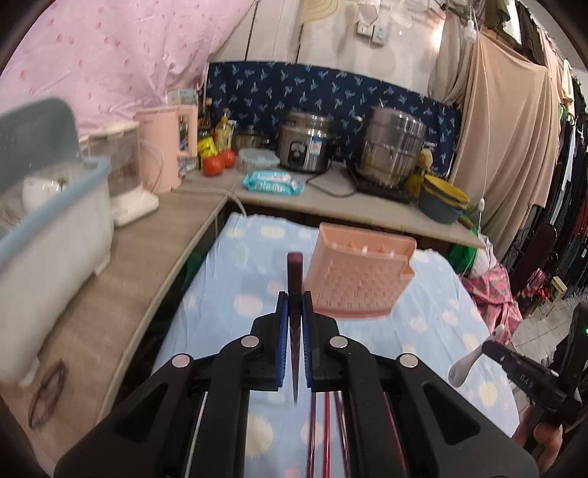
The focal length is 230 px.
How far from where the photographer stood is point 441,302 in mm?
453

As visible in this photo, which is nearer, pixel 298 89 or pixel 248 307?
pixel 248 307

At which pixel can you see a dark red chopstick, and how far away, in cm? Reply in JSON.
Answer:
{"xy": [295, 279], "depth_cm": 10.8}

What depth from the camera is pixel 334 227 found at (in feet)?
1.17

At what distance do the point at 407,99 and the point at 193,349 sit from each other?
1.35 meters

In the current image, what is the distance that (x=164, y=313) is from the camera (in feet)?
1.07

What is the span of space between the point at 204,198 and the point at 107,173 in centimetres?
32.8

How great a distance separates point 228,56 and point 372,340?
1436 millimetres

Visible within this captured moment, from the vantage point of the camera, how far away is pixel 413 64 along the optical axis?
0.90 metres

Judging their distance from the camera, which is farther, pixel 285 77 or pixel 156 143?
pixel 285 77

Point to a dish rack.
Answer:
[48,206]

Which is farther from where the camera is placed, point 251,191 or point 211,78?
point 211,78

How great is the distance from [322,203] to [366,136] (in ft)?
1.23

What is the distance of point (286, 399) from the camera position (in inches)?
9.73

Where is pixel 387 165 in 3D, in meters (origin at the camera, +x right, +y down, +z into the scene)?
(0.367, -0.289, 0.807)

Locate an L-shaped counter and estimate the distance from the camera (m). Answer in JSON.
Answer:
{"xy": [147, 250], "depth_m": 0.366}

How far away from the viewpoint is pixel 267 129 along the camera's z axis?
3.686 feet

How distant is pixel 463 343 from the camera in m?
0.35

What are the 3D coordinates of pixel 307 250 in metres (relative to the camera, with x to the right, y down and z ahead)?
(0.029, 0.027, 0.527)

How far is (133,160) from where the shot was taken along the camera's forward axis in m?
0.41
